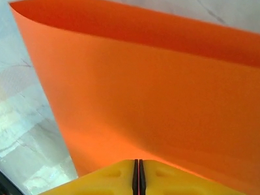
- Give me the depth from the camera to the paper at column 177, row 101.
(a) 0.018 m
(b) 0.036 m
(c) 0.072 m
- c
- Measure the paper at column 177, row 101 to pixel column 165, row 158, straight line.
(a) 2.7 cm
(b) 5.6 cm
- a
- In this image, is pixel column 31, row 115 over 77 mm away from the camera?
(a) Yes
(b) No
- a
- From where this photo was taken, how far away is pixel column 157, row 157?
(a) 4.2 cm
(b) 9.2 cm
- b
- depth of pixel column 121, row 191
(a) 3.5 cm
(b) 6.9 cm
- b
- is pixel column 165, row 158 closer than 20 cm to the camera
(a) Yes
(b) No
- a
